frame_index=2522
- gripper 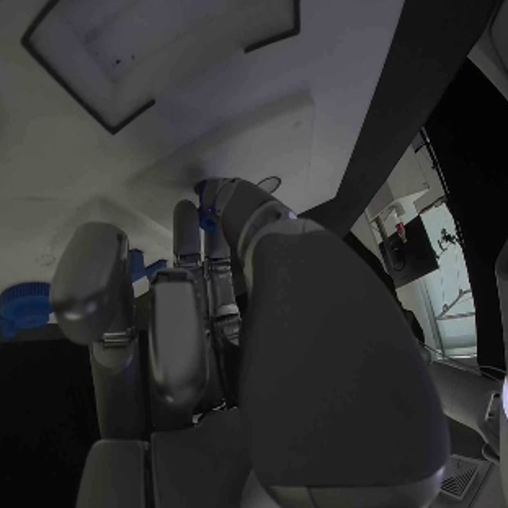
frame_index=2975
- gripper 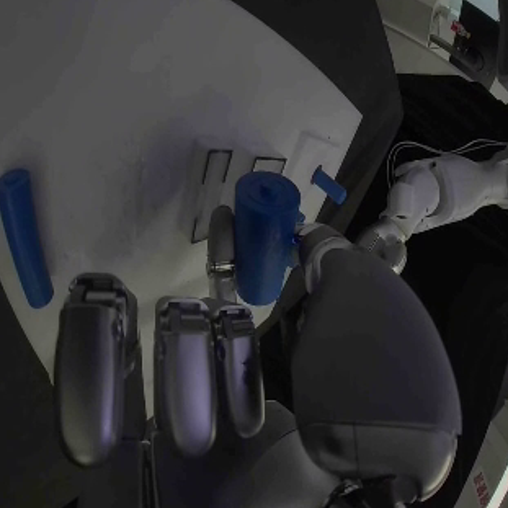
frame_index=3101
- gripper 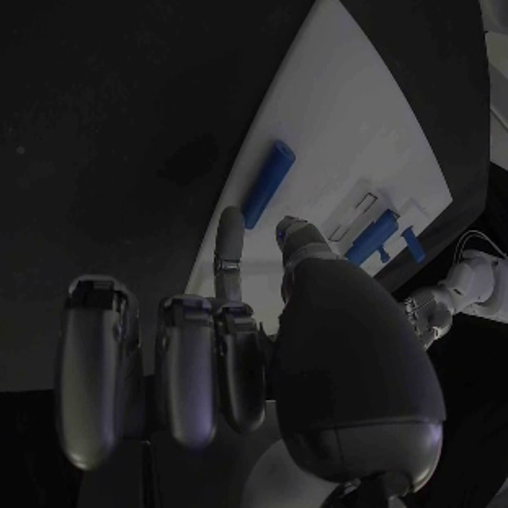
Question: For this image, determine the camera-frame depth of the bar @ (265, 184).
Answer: The bar @ (265, 184) is at a depth of 12.7cm.

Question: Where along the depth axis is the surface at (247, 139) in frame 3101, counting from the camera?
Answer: The distance between the camera and the surface at (247, 139) in frame 3101 comes out to 12.1cm.

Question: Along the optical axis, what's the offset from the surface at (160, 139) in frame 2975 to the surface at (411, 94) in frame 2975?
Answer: Compared with the surface at (160, 139) in frame 2975, the surface at (411, 94) in frame 2975 is farther from the lens by 84.6cm.

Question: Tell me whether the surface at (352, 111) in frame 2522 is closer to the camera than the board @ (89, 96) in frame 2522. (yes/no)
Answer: No

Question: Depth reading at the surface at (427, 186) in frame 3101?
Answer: The surface at (427, 186) in frame 3101 sits 22.7cm from the camera.

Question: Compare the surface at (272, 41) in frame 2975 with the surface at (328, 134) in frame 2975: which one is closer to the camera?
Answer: Between the surface at (272, 41) in frame 2975 and the surface at (328, 134) in frame 2975, the lens is nearest to the surface at (272, 41) in frame 2975.

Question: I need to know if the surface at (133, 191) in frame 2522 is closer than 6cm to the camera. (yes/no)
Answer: No

